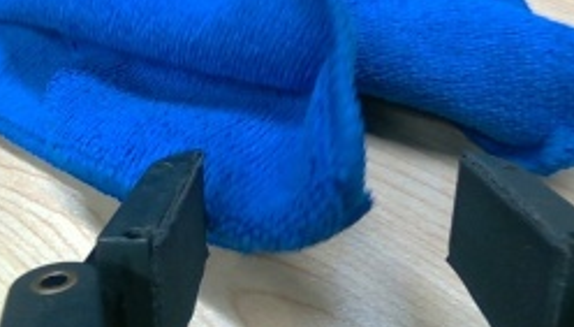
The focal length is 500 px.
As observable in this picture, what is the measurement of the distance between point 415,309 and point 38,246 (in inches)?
4.03

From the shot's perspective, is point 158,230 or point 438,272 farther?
point 438,272

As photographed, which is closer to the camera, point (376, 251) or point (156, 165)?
point (156, 165)

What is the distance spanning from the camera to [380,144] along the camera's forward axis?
0.502 ft

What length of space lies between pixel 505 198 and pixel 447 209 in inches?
2.39

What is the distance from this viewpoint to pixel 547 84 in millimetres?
116

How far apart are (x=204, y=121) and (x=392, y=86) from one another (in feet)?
0.17

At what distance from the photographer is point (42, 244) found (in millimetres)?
139

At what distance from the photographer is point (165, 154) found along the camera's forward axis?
0.13 meters

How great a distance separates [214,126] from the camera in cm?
13.7

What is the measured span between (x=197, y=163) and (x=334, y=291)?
0.05 m

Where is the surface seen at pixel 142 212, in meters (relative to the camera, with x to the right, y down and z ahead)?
(-0.022, 0.007, 0.076)

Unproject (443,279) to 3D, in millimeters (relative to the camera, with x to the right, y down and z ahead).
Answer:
(40, 30, 129)

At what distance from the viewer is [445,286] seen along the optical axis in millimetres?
128

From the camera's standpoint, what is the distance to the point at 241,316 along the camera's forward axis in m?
0.13

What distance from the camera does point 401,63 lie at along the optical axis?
0.14 metres

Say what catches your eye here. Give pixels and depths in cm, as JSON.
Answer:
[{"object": "cloth", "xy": [202, 28], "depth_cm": 14.0}]

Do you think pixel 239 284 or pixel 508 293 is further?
pixel 239 284
